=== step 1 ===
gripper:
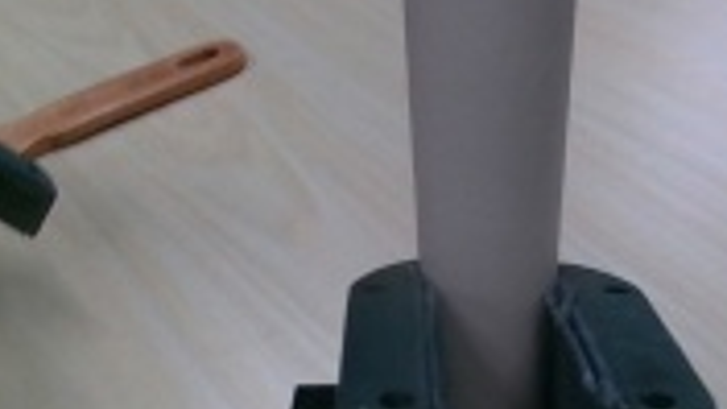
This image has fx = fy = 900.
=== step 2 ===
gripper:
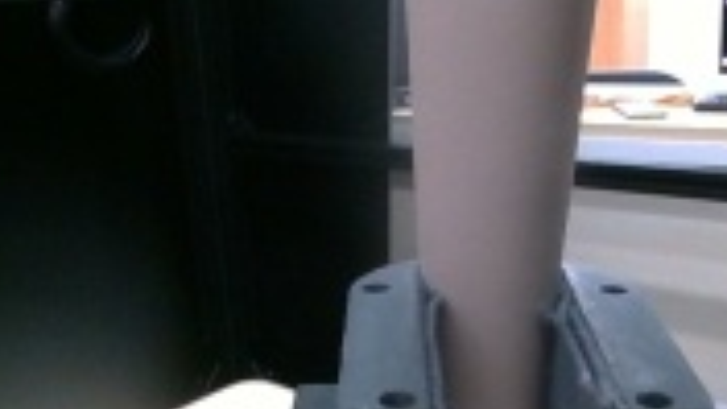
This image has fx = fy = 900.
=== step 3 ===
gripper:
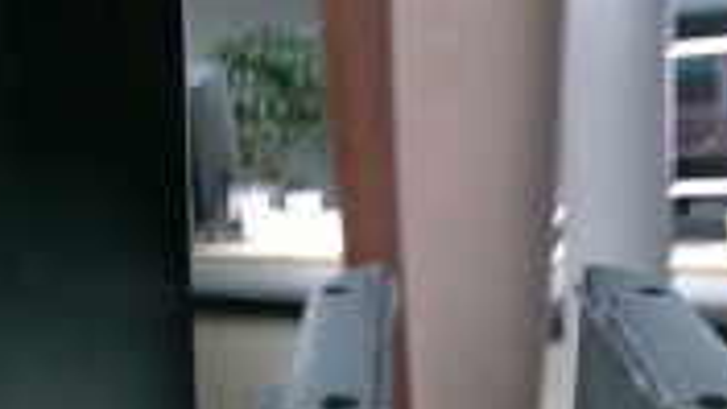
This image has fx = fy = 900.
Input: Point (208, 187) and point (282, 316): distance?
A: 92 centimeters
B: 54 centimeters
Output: A
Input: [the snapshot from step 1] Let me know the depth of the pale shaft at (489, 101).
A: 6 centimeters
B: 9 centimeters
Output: B
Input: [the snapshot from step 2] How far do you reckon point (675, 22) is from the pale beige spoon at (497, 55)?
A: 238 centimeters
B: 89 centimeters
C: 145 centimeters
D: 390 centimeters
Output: D
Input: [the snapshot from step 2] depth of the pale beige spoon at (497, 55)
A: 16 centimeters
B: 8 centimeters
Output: B
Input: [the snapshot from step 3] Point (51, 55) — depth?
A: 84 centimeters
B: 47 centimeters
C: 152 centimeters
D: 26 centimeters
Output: C
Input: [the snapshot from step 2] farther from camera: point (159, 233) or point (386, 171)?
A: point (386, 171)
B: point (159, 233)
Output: B
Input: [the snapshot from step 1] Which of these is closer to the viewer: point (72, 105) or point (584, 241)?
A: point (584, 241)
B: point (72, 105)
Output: A
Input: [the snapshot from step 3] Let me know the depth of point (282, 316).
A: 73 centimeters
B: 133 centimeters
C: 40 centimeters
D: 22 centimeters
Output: B
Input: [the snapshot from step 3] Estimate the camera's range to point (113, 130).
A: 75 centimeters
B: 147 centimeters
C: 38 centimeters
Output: B
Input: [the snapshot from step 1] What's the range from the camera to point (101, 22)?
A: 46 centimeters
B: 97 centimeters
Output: A
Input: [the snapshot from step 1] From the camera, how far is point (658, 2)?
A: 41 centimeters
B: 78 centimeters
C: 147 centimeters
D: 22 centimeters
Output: A
